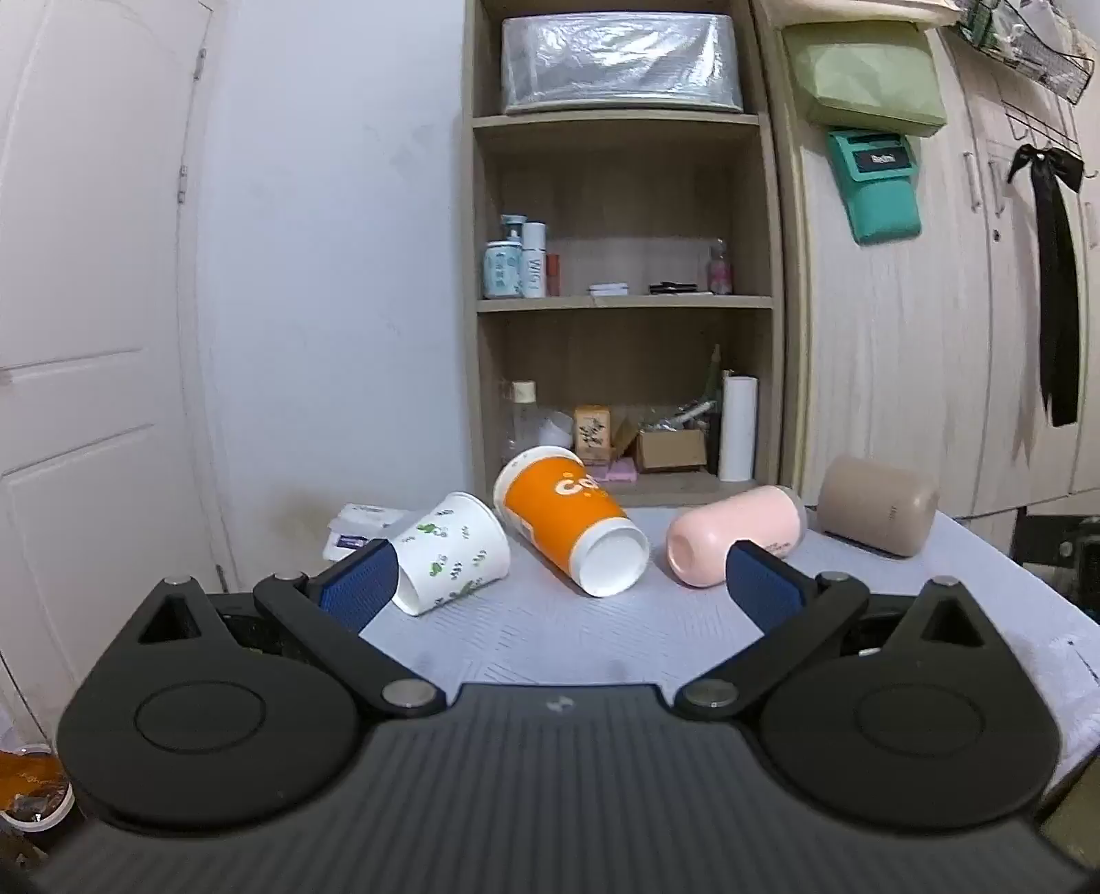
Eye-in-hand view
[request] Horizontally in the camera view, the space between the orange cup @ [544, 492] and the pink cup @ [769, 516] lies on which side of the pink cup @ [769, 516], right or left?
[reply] left
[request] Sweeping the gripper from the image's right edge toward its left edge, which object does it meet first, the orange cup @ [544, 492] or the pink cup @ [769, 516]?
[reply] the pink cup
